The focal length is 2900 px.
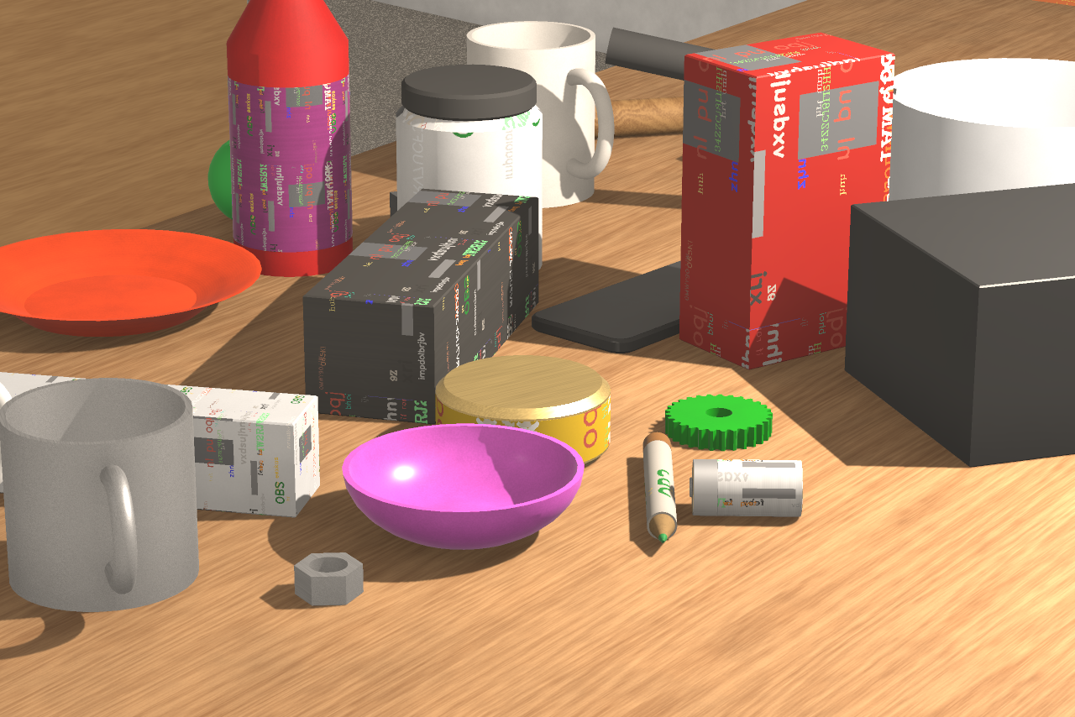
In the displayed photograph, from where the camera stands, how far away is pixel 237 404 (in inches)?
52.82

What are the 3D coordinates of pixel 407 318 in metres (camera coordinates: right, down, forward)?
(-0.064, -0.020, 1.432)

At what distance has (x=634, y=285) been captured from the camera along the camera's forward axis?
1.635 metres

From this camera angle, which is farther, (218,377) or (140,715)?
(218,377)

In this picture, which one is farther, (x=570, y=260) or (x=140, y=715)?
(x=570, y=260)

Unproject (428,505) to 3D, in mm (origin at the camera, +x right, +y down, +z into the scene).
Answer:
(-50, 68, 1337)

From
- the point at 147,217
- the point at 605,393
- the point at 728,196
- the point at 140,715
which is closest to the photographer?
the point at 140,715

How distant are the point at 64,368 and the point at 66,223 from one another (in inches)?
102.99

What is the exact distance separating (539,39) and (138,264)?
330 mm

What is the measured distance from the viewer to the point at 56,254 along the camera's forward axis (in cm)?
167.1

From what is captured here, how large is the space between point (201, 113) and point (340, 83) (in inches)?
105.09

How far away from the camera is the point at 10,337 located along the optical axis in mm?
1573

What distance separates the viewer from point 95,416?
4.227 ft

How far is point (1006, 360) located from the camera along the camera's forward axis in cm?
138.0

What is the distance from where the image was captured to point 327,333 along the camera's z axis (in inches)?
56.93

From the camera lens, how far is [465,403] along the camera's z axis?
137.8 cm

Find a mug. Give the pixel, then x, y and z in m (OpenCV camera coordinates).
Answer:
[99,494], at (-0.184, 0.057, 1.216)

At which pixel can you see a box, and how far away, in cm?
(778,191), 150.2 cm

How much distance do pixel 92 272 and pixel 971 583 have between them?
618 mm
